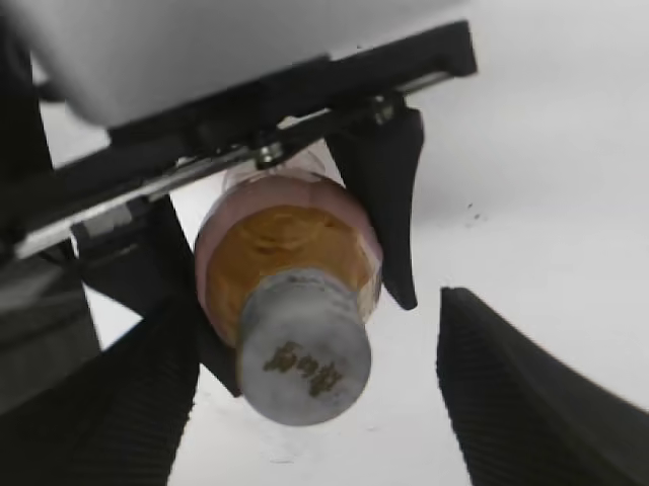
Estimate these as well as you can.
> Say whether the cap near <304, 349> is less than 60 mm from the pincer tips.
Yes
